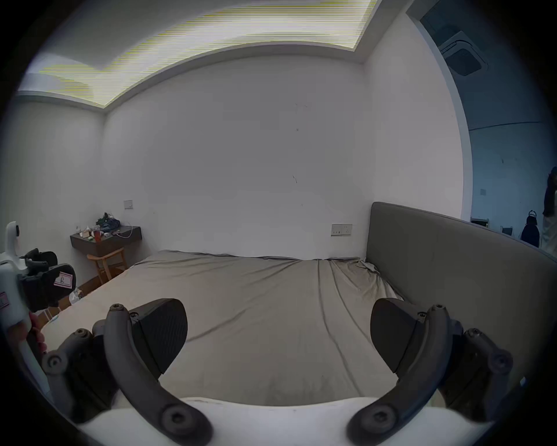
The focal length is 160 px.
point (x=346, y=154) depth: 46.4 inches.
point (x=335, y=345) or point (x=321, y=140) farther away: Point (x=321, y=140).
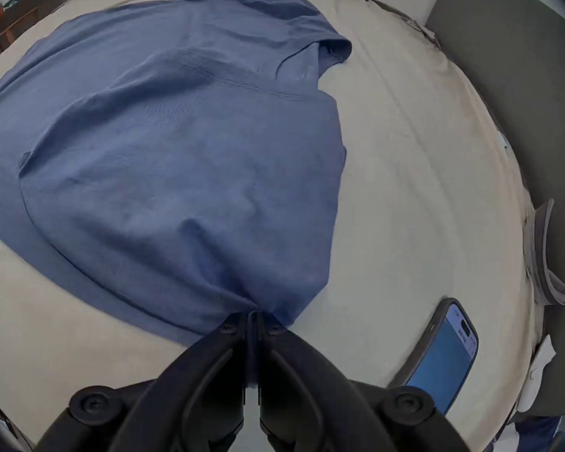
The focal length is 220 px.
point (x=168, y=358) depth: 3.7 inches.
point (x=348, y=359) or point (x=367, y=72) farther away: Point (x=367, y=72).
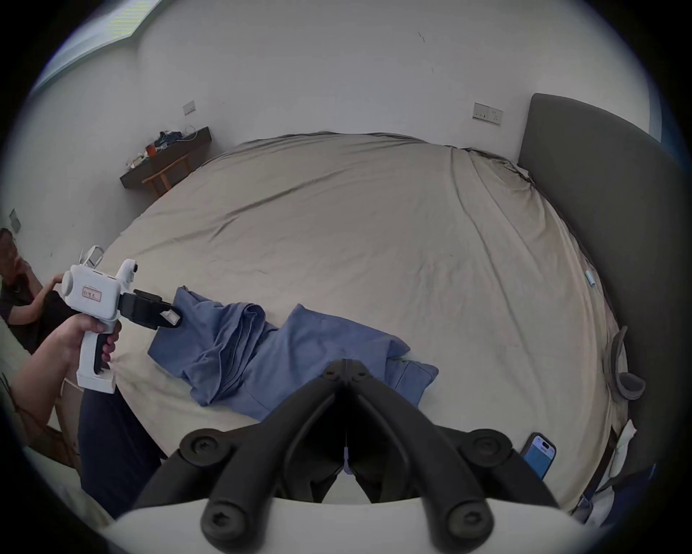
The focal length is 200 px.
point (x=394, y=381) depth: 9.3 inches.
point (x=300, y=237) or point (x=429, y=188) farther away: Point (x=429, y=188).
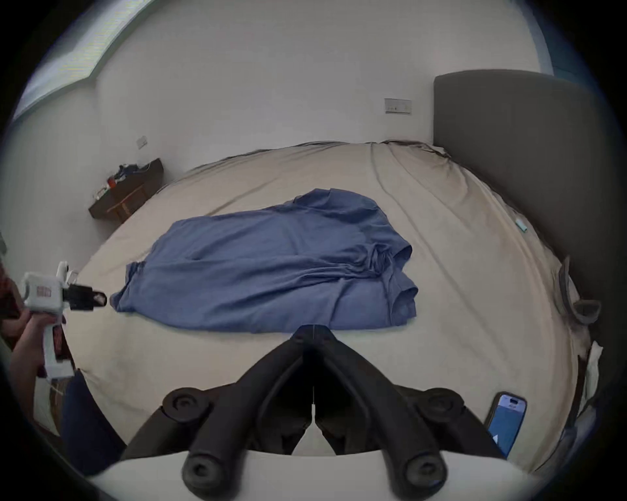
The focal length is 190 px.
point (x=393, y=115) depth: 35.9 inches.
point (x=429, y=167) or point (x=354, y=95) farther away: Point (x=354, y=95).
